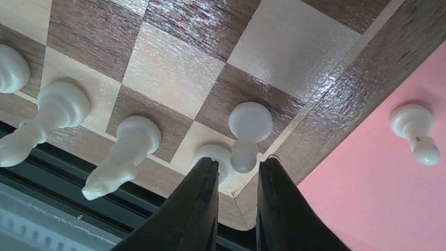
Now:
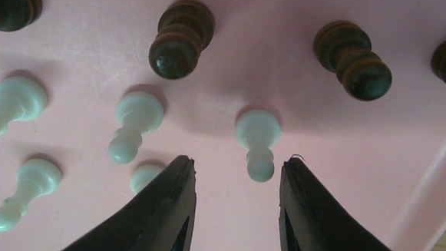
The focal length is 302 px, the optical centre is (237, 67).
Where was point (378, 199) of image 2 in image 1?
out of view
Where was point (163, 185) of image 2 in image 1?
on the gripper
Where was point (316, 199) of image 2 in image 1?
on the gripper
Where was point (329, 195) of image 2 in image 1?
on the gripper
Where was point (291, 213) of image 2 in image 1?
on the gripper
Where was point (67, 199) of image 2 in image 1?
out of view
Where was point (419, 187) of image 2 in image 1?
out of view
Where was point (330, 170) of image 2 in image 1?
out of view
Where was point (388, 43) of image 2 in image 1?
out of view
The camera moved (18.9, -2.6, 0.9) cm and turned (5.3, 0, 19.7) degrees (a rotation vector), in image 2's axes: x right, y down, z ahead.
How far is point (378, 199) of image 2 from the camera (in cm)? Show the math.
Match in image 1: out of view, so can't triangulate
Estimated depth ≈ 12.4 cm
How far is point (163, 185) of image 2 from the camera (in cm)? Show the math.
Match in image 1: it moves with the camera, so can't triangulate
Estimated depth ≈ 6.8 cm
